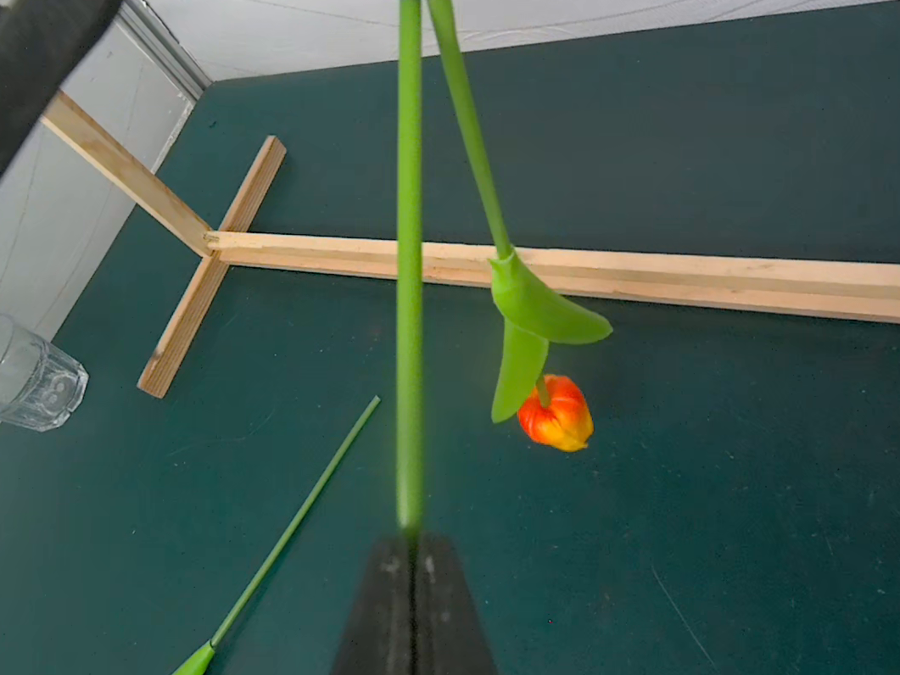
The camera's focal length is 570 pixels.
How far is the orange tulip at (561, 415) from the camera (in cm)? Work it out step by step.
True size ≈ 3.6 cm
Opposite edges: (540, 443), (581, 391)
Size in pixels = sqrt((581 - 540)^2 + (443 - 391)^2) = 66 px
Depth = focal length * true size / size in pixels = 570 * 3.6 / 66 = 31.1 cm
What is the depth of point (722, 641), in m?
0.270
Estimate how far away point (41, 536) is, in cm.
48.4
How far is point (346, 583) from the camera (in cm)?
35.6
